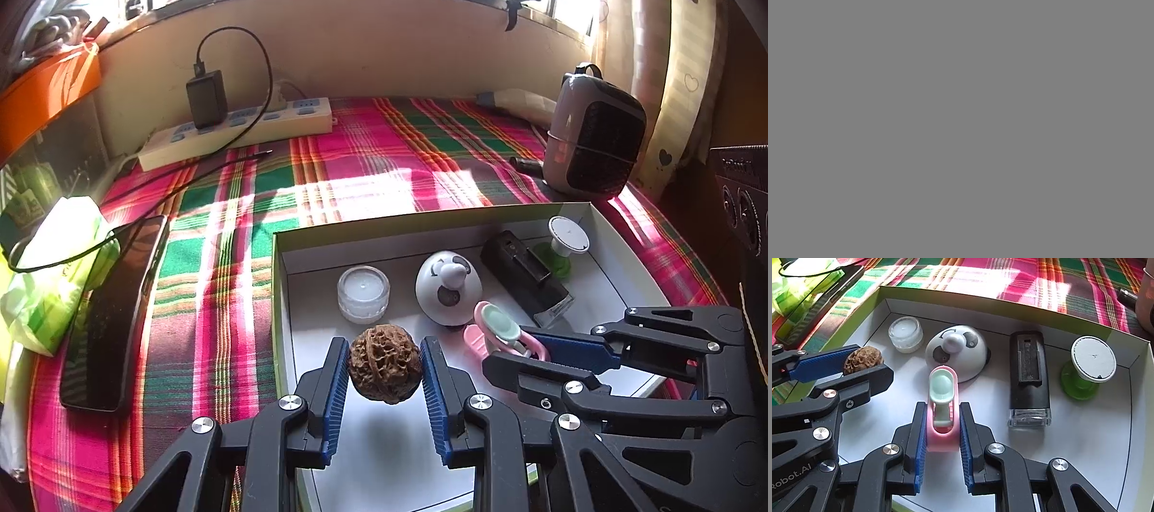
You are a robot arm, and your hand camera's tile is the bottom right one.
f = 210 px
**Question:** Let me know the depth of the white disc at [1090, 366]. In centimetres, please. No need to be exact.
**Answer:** approx. 10 cm

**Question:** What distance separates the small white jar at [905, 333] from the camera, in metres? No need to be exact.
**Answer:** approx. 0.17 m

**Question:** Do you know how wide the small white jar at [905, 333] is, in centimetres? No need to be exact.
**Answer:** approx. 3 cm

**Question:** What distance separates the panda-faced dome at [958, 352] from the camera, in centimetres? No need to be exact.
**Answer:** approx. 14 cm

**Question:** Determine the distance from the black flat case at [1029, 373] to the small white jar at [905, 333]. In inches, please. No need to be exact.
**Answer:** approx. 4 in

